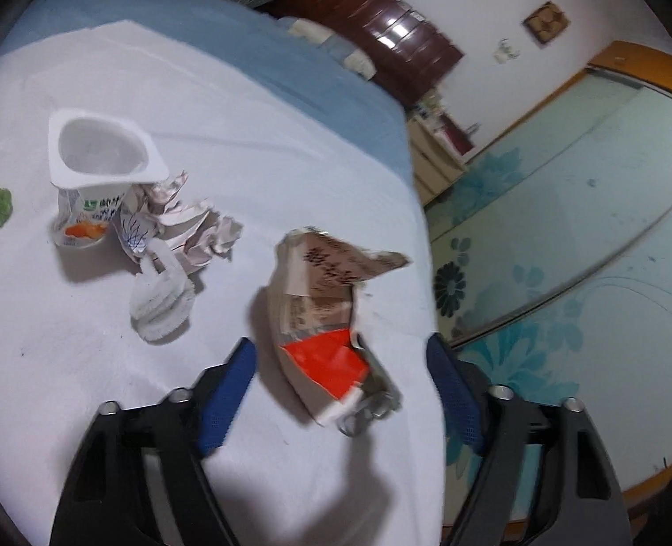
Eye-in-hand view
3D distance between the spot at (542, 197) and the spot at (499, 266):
42.7 cm
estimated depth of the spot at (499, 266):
102.6 cm
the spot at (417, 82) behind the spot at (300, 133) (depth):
100.8 cm
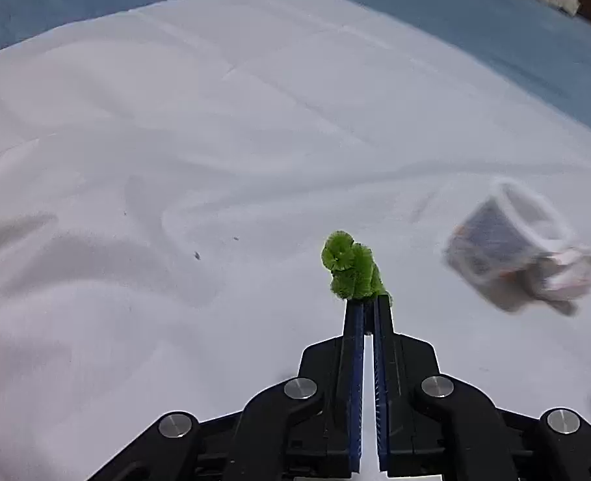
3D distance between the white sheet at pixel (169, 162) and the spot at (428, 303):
19.0 cm
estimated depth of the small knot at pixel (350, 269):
11.7 cm
